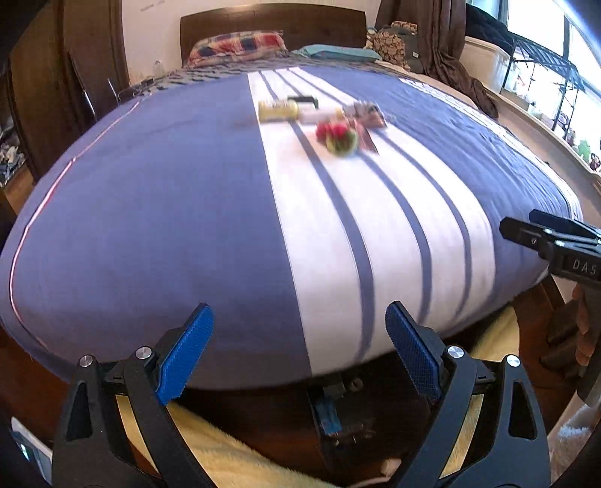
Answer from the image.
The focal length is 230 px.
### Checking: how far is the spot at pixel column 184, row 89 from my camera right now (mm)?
573

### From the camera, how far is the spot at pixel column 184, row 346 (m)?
0.081

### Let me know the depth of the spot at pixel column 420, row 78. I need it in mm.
1001

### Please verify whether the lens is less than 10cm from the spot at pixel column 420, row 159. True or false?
False

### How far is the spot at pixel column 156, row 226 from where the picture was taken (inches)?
6.5

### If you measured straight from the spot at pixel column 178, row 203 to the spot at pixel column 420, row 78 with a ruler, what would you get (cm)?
150.3

